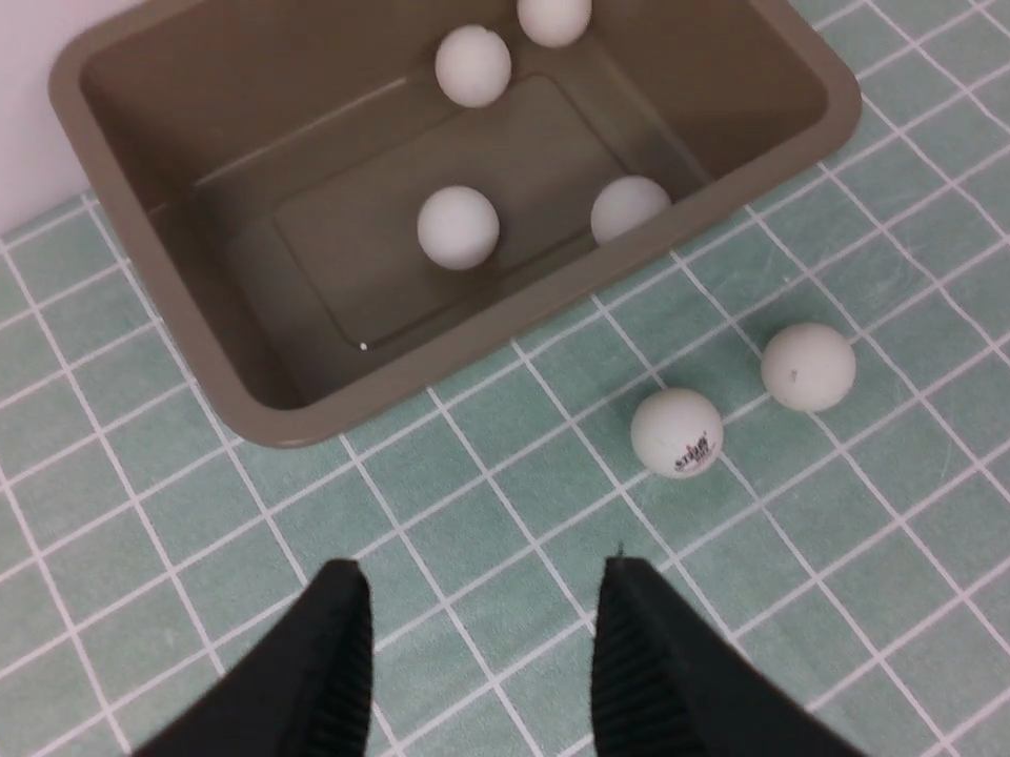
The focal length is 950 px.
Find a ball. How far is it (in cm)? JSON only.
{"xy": [807, 355], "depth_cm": 42.1}
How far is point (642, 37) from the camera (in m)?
0.51
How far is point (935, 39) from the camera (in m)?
0.54
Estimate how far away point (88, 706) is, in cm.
40.8
